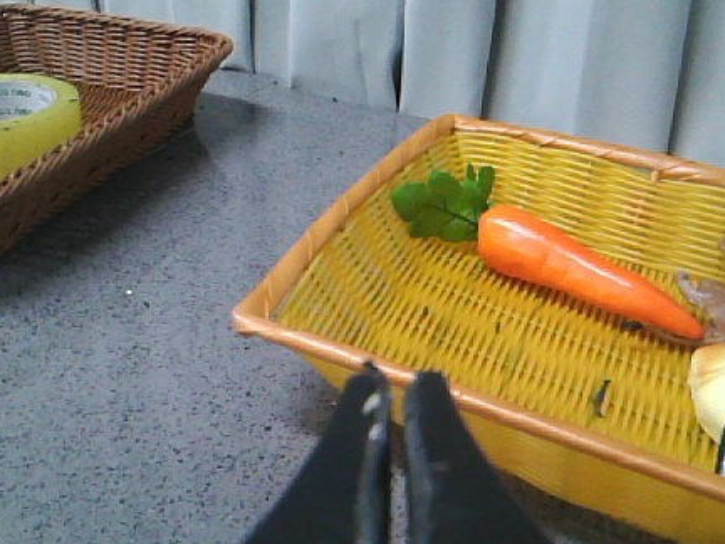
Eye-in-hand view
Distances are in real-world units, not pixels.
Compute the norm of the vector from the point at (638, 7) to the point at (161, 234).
about 40.4 cm
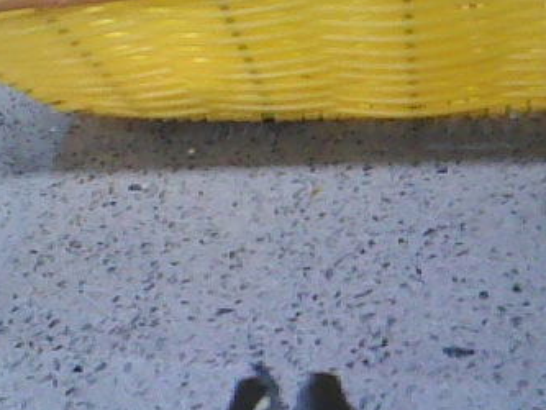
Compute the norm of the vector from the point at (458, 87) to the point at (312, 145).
about 4.7 cm
